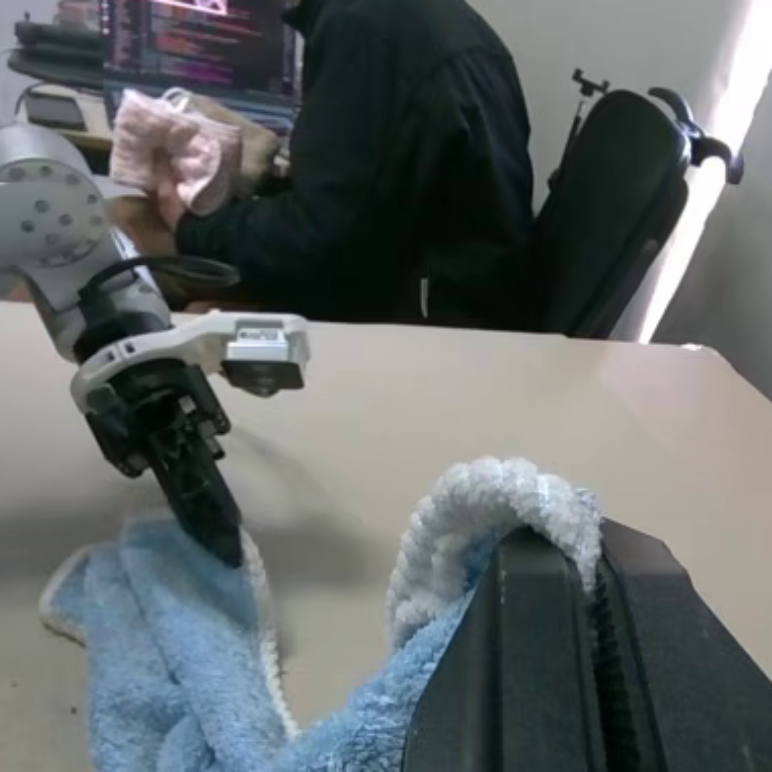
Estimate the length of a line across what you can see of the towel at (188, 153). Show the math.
Physical size: about 16.8 cm
Opposite edges: (116, 125), (238, 173)
Size in pixels = sqrt((238 - 116)^2 + (173 - 125)^2) = 131 px
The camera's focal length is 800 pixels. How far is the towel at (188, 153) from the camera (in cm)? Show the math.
Distance = focal length * physical size / size in pixels = 800 * 16.8 / 131 = 102.6 cm
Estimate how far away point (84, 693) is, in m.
0.349
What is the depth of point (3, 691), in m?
0.341
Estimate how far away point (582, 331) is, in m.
0.948
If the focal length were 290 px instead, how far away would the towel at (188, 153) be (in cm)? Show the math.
Distance = focal length * physical size / size in pixels = 290 * 16.8 / 131 = 37.2 cm
